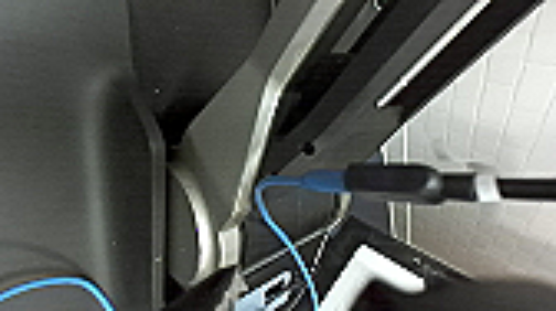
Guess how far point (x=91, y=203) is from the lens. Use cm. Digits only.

22.8

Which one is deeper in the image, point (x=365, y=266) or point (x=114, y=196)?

point (x=365, y=266)

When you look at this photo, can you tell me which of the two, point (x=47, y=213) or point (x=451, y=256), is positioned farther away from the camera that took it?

point (x=451, y=256)

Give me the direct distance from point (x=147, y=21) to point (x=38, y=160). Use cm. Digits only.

14.6

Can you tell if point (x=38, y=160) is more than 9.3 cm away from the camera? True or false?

true

